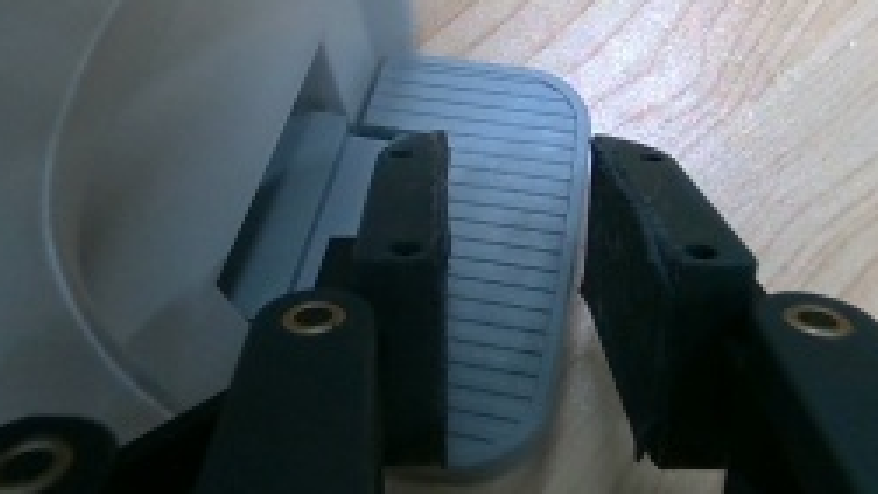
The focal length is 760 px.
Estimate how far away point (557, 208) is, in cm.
10.4
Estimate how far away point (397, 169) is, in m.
0.090
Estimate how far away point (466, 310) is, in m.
0.096
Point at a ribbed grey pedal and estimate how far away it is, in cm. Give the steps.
Location: (508, 113)
Endpoints: (473, 64), (473, 471)
Size in the image = 471 − 64 = 407 px
Real size ≈ 6.0 cm
Distance from the camera = focal length × real size / size in the image = 760 × 6.0 / 407 = 11.2 cm
